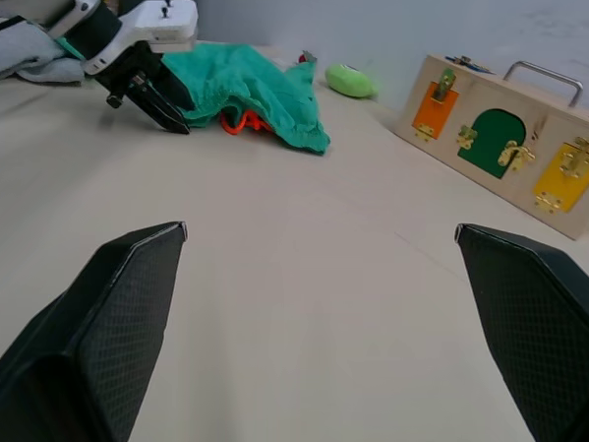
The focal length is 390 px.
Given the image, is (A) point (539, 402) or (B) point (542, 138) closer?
(A) point (539, 402)

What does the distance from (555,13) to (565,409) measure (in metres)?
0.674

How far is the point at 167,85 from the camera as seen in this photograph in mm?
404

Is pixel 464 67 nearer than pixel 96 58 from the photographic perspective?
No

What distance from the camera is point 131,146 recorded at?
385mm

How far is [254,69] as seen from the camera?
53.5 centimetres

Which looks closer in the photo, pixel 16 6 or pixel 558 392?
pixel 558 392

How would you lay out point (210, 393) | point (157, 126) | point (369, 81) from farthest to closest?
point (369, 81), point (157, 126), point (210, 393)

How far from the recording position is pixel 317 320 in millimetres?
246

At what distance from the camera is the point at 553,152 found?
1.519 ft

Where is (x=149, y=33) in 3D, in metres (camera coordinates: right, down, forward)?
(-0.125, -0.162, 0.334)

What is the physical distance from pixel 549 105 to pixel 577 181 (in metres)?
0.097

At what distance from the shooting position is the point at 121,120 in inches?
16.65

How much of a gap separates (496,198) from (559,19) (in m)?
0.285

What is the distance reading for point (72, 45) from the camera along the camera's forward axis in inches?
13.40

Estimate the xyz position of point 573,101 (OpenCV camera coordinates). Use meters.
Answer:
(0.354, -0.151, 0.479)

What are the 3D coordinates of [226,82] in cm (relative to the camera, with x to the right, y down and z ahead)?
(-7.5, -15.5, 43.2)

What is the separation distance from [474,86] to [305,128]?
248 millimetres

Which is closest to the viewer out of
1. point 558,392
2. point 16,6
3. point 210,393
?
point 558,392

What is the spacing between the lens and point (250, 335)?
0.224 m

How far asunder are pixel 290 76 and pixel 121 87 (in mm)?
285

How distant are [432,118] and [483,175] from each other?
0.113 m

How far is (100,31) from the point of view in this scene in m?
0.332
